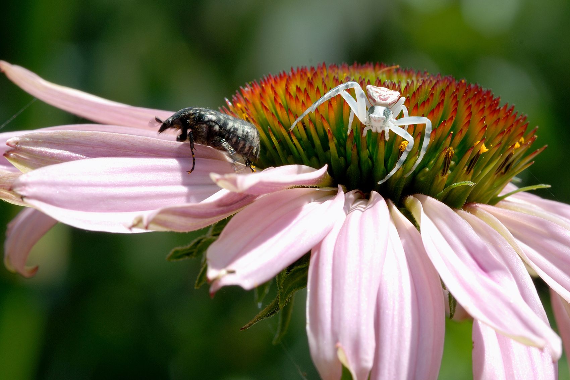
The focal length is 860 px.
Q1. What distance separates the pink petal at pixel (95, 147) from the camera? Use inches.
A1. 4 in

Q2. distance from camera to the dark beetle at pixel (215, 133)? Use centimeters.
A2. 10 cm

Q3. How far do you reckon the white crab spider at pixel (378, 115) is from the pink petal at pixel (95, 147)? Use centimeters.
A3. 3 cm

